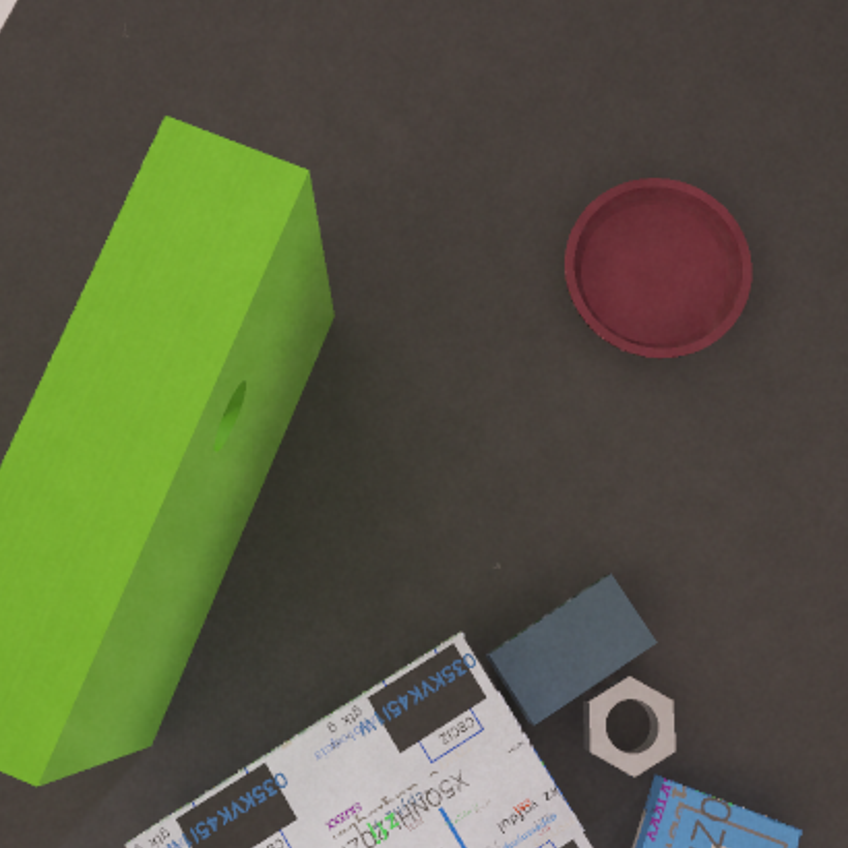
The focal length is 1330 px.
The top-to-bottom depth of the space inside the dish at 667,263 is 10 millimeters.
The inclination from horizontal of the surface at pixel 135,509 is 0°.
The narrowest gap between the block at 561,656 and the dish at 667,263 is 90 millimeters.
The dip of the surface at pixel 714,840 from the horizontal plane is 0°.
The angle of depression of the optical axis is 80°.
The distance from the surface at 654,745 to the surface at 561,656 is 48 millimeters.
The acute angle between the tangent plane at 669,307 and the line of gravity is 90°.
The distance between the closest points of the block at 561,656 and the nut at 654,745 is 4 millimeters.
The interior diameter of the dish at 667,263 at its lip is 69 millimeters.
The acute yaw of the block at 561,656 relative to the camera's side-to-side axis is 33°.
